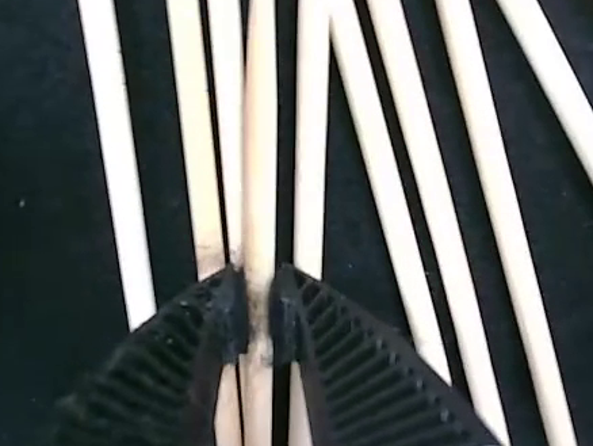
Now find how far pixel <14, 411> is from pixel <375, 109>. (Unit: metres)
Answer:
0.102 m
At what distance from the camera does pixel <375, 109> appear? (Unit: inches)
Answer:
4.7 in
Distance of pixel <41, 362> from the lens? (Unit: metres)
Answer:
0.135 m
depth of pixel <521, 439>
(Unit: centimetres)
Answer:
14.2 cm
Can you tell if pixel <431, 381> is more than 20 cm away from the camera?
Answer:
No
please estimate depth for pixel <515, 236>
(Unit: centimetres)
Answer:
12.7 cm
